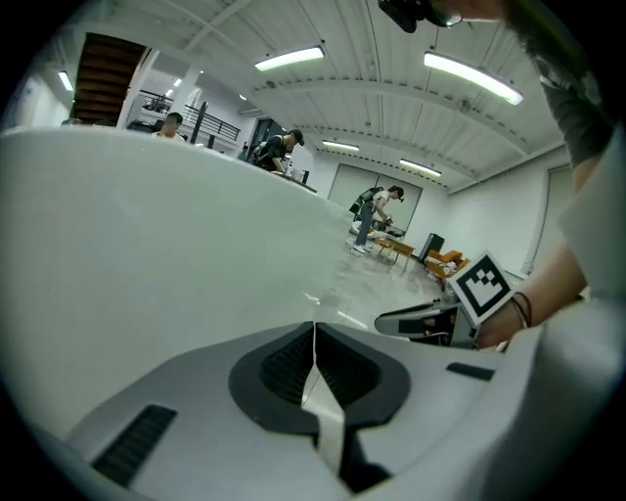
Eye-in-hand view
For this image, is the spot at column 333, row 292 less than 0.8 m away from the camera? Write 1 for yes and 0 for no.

0

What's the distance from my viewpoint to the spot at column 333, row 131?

3.735 m, roughly.

